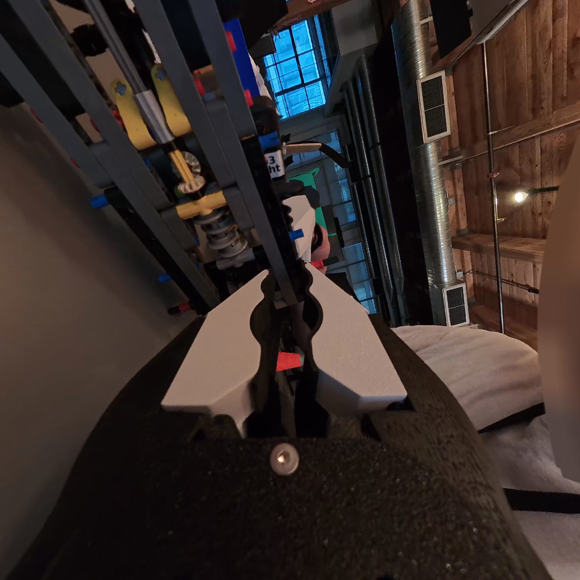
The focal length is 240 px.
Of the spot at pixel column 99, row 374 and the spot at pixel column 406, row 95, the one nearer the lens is the spot at pixel column 99, row 374.
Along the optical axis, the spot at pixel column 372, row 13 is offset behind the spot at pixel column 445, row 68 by 94 centimeters.
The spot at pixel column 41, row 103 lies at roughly 9 centimeters from the camera.
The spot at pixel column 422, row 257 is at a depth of 463 centimeters.
